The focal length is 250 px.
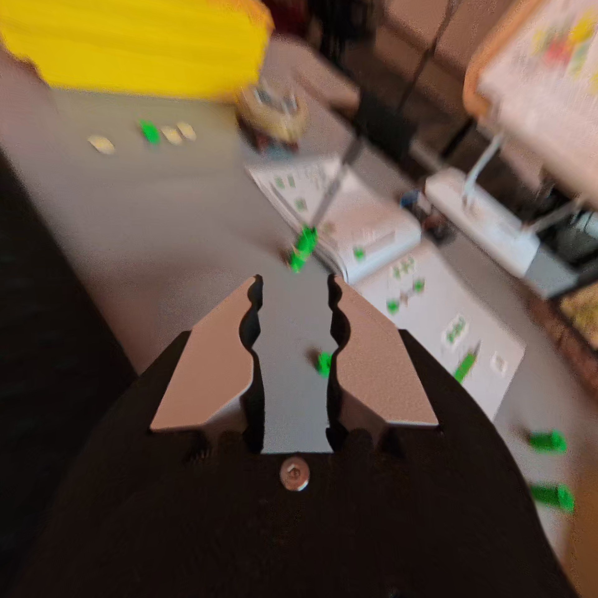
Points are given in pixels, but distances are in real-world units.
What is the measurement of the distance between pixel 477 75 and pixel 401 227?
9.53 inches

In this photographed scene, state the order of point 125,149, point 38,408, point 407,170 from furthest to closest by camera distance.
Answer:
point 407,170 → point 125,149 → point 38,408

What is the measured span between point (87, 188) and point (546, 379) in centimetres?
54.8

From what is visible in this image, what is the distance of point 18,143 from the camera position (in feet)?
0.773

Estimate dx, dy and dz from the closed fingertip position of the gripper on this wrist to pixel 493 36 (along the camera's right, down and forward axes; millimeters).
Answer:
(265, -342, 187)

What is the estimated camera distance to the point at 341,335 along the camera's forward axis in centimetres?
10.0

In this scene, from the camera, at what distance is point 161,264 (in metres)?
0.220

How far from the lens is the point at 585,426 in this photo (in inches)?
11.40

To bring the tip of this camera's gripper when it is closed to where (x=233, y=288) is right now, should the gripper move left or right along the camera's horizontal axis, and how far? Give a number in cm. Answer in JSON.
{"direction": "left", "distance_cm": 5.9}

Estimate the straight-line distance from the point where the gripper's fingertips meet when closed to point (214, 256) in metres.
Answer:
0.123

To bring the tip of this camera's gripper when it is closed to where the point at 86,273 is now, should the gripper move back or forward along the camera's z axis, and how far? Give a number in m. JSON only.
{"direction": "forward", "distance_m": 0.042}

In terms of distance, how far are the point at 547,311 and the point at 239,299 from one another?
0.446 m

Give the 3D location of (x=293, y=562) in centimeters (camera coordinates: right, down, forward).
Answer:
(-0.1, 4.2, 4.0)

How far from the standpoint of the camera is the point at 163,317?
0.650 feet

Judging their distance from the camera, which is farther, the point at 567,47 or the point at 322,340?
the point at 567,47

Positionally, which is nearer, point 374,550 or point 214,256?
point 374,550

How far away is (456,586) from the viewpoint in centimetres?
3.8

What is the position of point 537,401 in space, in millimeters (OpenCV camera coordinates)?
(272, 116, 286)

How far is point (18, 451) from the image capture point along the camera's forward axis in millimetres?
123

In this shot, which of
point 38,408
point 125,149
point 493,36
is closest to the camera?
point 38,408

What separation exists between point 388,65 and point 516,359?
5.141 metres

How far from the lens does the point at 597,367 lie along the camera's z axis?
0.316 metres

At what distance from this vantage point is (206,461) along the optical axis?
5.2 centimetres

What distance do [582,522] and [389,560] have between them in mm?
344

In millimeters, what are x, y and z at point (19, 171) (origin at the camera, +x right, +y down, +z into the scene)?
(-247, -113, 221)

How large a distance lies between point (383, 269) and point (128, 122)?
354 mm
